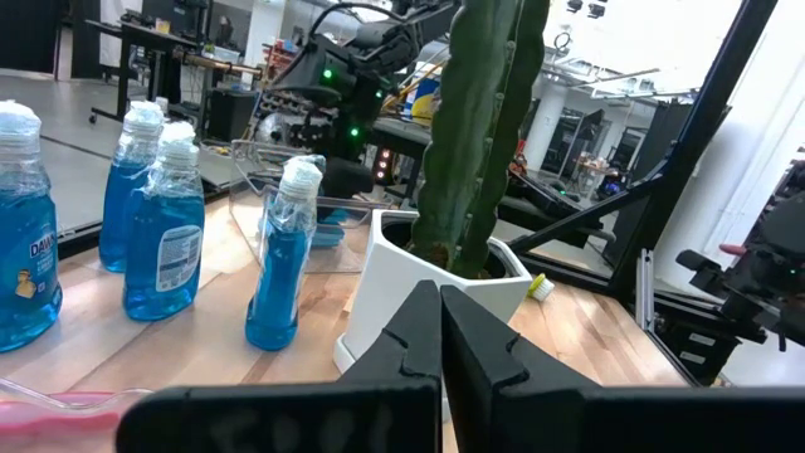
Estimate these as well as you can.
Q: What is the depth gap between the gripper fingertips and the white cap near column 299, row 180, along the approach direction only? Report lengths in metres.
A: Estimated 0.215 metres.
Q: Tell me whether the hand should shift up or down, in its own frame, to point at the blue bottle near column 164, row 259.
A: It's down.
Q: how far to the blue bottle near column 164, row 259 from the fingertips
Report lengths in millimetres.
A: Around 320 millimetres, I'd say.
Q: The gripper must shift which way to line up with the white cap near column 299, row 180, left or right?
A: Left!
